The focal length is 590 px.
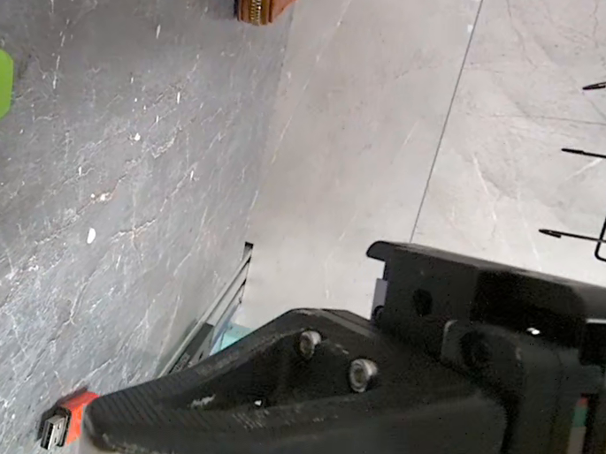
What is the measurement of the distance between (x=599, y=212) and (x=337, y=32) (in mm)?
318

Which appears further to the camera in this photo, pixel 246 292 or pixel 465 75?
pixel 246 292

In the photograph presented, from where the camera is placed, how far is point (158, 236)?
358mm

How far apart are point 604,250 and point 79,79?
0.661m

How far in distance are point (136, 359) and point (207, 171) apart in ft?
0.475

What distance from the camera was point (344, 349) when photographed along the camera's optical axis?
0.501 ft

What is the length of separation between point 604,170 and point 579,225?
0.057 metres

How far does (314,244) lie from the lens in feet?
2.613

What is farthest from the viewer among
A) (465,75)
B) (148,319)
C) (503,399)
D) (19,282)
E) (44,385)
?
(465,75)

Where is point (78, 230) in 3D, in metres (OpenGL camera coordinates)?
(-0.092, -0.001, -0.234)

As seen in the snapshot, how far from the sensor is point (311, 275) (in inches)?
31.69

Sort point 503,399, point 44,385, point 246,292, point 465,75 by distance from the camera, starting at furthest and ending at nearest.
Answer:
point 246,292 → point 465,75 → point 44,385 → point 503,399

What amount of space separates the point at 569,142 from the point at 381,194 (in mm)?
179

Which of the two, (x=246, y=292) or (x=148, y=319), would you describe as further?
(x=246, y=292)

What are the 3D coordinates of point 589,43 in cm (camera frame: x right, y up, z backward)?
(25.7, 16.7, -71.6)

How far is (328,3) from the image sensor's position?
2.410ft

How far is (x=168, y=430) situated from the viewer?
0.378 ft

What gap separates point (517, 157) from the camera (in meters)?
0.747

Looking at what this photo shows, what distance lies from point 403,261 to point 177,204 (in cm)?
23.8

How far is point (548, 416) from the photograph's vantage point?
135 millimetres

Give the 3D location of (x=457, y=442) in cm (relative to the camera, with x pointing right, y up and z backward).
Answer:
(2.7, -3.8, -12.9)

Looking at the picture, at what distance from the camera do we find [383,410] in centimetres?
12.6

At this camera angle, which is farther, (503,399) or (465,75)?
(465,75)
